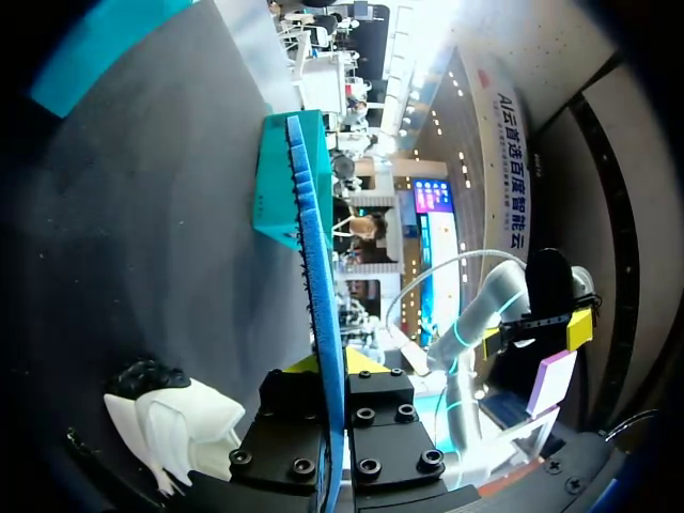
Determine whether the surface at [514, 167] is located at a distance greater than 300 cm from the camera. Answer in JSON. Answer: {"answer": true}
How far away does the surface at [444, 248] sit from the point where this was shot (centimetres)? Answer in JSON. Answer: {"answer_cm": 625.2}
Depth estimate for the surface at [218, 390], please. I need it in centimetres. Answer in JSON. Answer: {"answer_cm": 27.1}
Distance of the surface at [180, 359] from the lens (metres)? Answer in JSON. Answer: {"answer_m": 0.203}
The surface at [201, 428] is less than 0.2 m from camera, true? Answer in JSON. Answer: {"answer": true}
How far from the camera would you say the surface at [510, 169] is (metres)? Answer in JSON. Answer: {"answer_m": 5.103}
